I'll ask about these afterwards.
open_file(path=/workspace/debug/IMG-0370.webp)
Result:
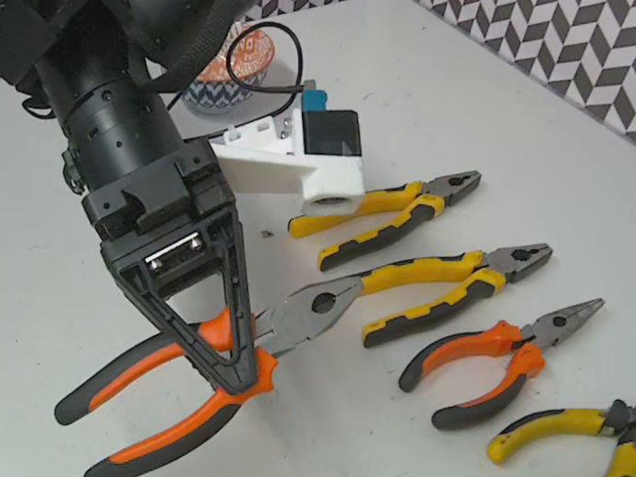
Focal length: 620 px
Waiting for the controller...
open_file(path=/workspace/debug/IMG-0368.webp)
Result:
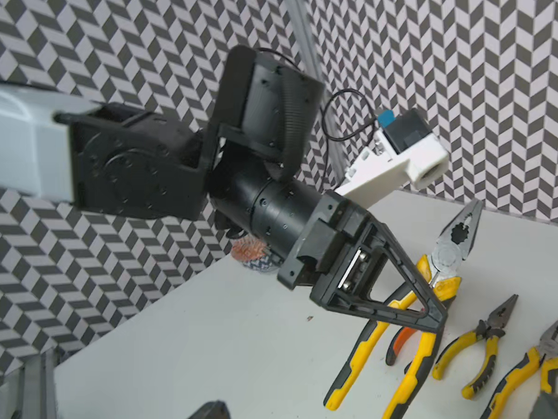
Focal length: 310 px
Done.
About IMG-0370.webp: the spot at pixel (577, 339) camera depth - 0.489 metres
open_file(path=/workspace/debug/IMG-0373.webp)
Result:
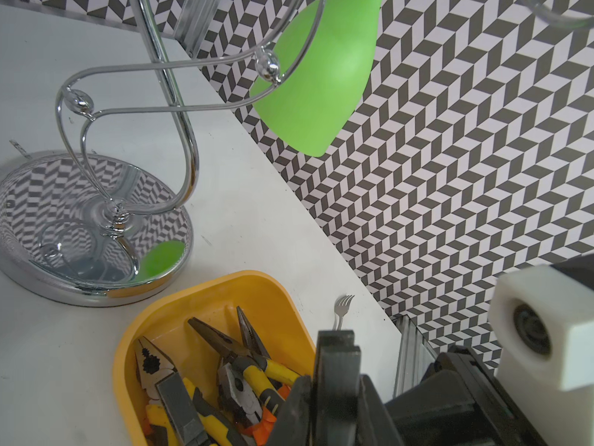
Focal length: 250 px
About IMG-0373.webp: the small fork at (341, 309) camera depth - 0.426 metres
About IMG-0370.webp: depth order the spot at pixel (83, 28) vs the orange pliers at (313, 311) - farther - the orange pliers at (313, 311)
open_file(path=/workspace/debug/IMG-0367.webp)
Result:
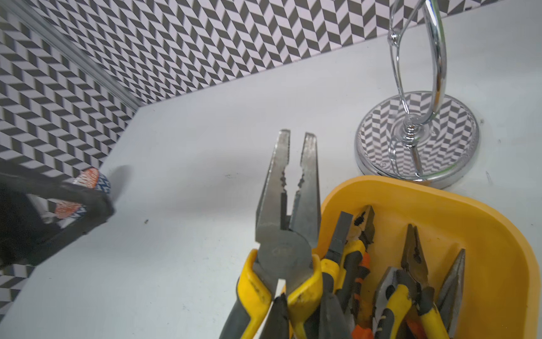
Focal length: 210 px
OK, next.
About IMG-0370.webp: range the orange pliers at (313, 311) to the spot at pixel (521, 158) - 0.366 metres
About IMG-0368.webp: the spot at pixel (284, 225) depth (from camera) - 0.214 metres
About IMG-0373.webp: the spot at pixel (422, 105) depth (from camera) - 0.422 metres
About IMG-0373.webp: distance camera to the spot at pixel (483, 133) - 0.400 metres
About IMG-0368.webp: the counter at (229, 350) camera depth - 0.482 metres
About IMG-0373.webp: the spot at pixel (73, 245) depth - 0.227 metres
